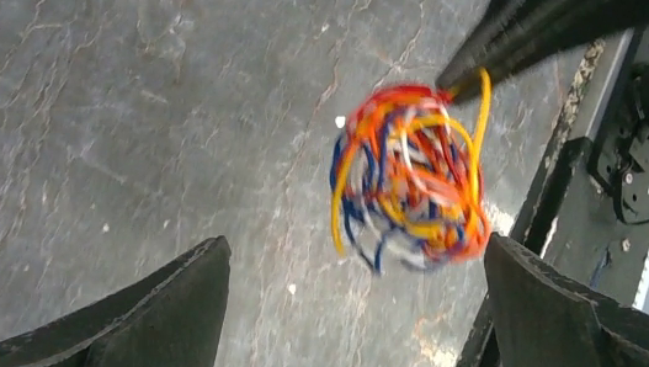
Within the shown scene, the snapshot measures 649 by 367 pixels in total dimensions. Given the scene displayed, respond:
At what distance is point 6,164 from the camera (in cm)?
23.0

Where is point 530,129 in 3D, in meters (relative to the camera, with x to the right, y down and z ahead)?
(0.153, -0.040, 0.385)

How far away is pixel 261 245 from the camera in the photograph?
27.9 cm

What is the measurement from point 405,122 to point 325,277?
150 mm

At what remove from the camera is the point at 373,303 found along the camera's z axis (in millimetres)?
307

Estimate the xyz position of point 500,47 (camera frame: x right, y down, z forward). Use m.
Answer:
(0.053, -0.041, 0.157)

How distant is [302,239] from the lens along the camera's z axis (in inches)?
11.41

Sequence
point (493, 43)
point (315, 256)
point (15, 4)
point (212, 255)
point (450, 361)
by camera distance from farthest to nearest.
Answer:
point (450, 361)
point (315, 256)
point (15, 4)
point (493, 43)
point (212, 255)

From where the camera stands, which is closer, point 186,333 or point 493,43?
point 186,333

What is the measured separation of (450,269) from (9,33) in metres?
0.27

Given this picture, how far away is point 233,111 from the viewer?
27.9cm

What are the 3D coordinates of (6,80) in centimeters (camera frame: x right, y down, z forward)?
(-13.4, -4.4, 23.4)

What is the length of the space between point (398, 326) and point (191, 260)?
8.32 inches

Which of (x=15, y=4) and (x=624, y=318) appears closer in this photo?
(x=624, y=318)

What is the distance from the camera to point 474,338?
0.34 meters

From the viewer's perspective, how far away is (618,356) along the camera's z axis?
0.07 m

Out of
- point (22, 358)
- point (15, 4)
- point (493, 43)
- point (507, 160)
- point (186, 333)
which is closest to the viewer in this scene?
point (22, 358)

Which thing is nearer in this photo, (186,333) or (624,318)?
(624,318)

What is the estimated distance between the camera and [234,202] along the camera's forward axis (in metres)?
0.28

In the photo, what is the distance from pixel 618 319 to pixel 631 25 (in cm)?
8.6

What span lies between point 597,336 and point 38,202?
226mm

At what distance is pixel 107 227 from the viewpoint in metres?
0.25

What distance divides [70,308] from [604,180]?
380 millimetres
